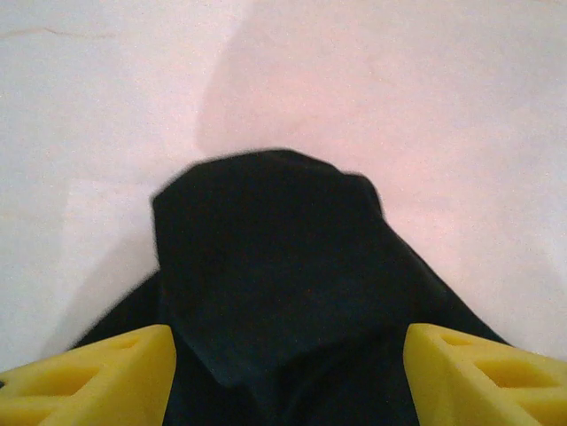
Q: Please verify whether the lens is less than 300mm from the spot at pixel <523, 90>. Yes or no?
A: Yes.
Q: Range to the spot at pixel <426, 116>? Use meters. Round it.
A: 0.16m.
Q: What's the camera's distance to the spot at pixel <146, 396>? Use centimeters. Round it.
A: 8cm.
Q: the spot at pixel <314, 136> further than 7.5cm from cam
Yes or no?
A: Yes.
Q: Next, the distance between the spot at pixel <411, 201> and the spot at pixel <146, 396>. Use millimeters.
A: 124mm.
